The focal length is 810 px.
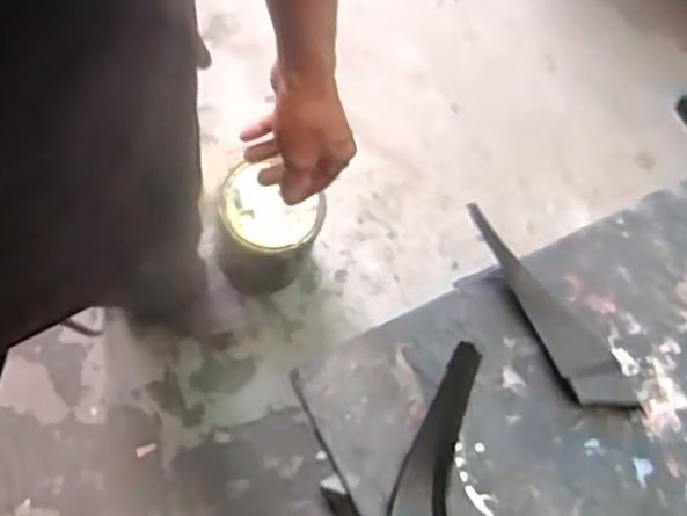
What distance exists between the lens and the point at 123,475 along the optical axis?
124.3cm

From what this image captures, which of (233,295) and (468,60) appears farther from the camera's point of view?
(468,60)

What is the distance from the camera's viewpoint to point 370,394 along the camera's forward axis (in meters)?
0.720

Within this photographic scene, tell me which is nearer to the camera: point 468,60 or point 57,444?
point 57,444

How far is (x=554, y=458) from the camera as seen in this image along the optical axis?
733mm

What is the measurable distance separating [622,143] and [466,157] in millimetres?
289

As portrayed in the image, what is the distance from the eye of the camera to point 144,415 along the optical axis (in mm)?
1274

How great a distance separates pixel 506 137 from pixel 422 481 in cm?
92.5

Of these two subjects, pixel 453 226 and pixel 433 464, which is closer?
pixel 433 464

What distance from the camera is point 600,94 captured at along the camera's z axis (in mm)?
1557

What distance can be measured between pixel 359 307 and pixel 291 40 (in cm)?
81.9

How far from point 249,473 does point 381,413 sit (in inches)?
23.70

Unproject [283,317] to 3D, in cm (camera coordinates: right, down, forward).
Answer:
(-10.2, 9.8, 134.3)

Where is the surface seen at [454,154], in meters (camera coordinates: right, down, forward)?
(0.189, -0.179, 1.469)

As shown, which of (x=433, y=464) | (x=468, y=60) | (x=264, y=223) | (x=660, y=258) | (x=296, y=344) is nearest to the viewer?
(x=433, y=464)

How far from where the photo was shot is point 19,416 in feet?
4.051

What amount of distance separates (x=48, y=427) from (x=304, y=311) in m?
0.453

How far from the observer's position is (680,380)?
0.774 meters

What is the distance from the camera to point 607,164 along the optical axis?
1513 mm

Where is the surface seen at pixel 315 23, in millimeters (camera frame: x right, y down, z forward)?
(-21, -162, 573)

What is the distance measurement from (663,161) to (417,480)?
40.56 inches

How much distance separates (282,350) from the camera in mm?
1324

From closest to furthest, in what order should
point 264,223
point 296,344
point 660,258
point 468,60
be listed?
1. point 660,258
2. point 264,223
3. point 296,344
4. point 468,60
